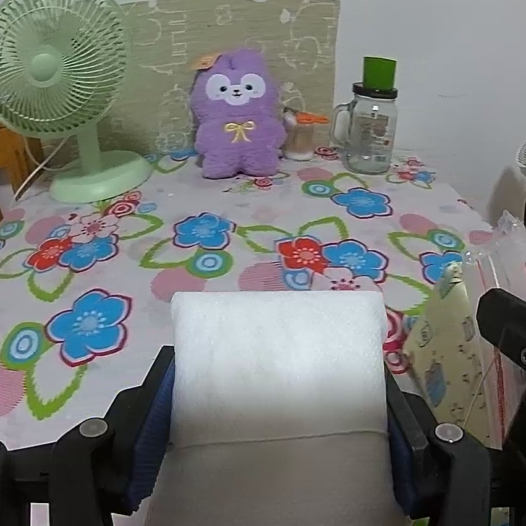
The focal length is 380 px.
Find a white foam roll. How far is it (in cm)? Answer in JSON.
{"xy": [275, 471], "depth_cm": 7.9}
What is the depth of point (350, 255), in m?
0.406
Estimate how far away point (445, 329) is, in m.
0.219
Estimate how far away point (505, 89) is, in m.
0.662
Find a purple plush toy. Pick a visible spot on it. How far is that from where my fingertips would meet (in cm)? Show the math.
Where the fingertips would meet: at (267, 356), depth ≈ 13.1 cm
Purple plush toy: at (234, 97), depth ≈ 53.8 cm
Forward = object depth - fingertip depth = 53.8 - 13.1 = 40.7 cm
Right of the fingertips ≈ -5.0 cm
Down from the fingertips ≈ -27.6 cm
Distance = √(forward² + right² + down²) = √(40.7² + (-5.0)² + (-27.6)²) = 49.4 cm
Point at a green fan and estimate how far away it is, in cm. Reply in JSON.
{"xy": [52, 52], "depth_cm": 34.6}
